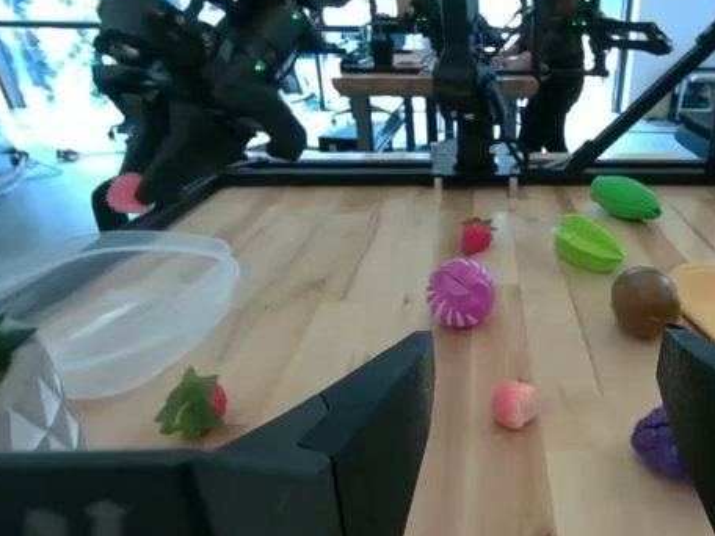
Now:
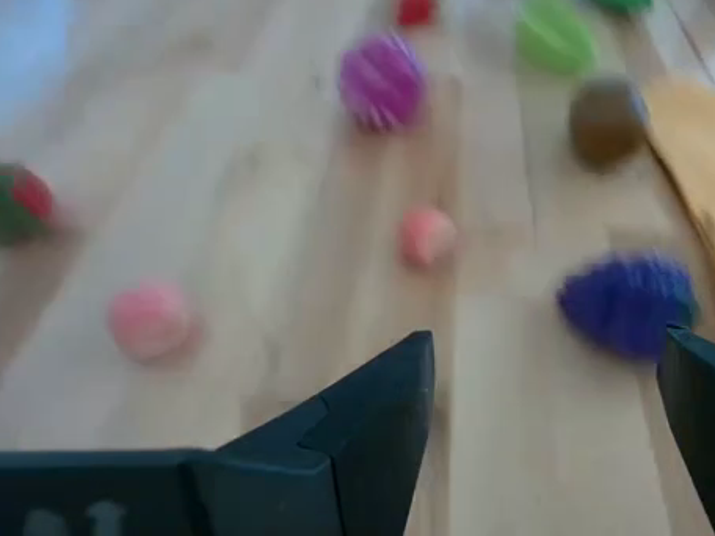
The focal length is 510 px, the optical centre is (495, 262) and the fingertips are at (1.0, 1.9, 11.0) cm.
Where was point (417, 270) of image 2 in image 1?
[511, 434]
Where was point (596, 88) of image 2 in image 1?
[630, 273]
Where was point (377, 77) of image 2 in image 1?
[457, 287]
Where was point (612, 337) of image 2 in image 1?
[684, 472]
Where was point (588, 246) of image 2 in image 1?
[652, 400]
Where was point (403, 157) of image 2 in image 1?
[484, 347]
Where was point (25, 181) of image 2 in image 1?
[215, 389]
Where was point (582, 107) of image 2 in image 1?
[621, 289]
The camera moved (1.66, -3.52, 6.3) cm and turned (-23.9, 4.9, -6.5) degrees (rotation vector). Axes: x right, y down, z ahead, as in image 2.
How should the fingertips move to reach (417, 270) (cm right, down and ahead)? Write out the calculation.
Same point in image 1: (511, 434)
Lens distortion: small
Corrected for the turn = (511, 434) rotated by (23.9, -4.9, 6.5) degrees = (460, 214)
Disparity in y = 214 - 270 = -56 px
Pixels from centre = 214 - 262 = -48 px
Depth = (focal length * move down - pixels from centre * move ahead) / disparity = (510 * (-3.52) - (-48) * 6.3) / (-56) = (-1795.2 - (-302.4)) / (-56) = -1492.8 / (-56) = 26.7 cm
Right of the camera = (x - centre x) * depth / focal length = (417 - 495) * 26.7 / 510 = -4.1 cm
Down from the camera = (y - centre y) * depth / focal length = (270 - 262) * 26.7 / 510 = 0.4 cm
Offset = (right, down, depth) - fingertips = (-4.1, 0.4, 26.7) - (1.0, 1.9, 11.0) = (-5.1, -1.5, 15.7) cm
Between the fingers? no
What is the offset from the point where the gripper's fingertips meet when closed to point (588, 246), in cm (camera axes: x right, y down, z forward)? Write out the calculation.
Same point in image 1: (652, 400)
Lens distortion: small
Corrected for the turn = (652, 400) rotated by (23.9, -4.9, 6.5) degrees = (597, 197)
Disparity in y = 197 - 246 = -49 px
Pixels from centre = 197 - 262 = -65 px
Depth = (focal length * move down - pixels from centre * move ahead) / disparity = (510 * (-3.52) - (-65) * 6.3) / (-49) = (-1795.2 - (-409.5)) / (-49) = -1385.7 / (-49) = 28.3 cm
Right of the camera = (x - centre x) * depth / focal length = (588 - 495) * 28.3 / 510 = 5.2 cm
Down from the camera = (y - centre y) * depth / focal length = (246 - 262) * 28.3 / 510 = -0.9 cm
Offset = (right, down, depth) - fingertips = (5.2, -0.9, 28.3) - (1.0, 1.9, 11.0) = (4.2, -2.8, 17.3) cm
Between the fingers? no
